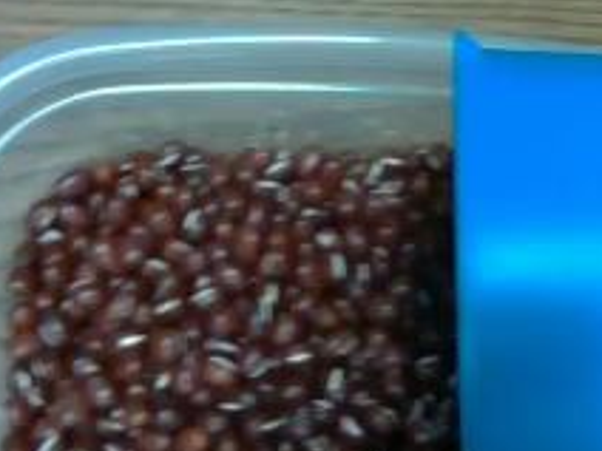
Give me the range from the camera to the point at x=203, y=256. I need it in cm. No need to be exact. 19
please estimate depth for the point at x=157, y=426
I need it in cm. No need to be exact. 18
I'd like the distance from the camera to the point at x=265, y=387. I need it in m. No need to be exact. 0.18
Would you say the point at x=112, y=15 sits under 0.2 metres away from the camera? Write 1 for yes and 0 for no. 0
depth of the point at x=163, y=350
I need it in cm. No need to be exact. 18
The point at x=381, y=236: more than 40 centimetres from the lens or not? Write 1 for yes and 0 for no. 0
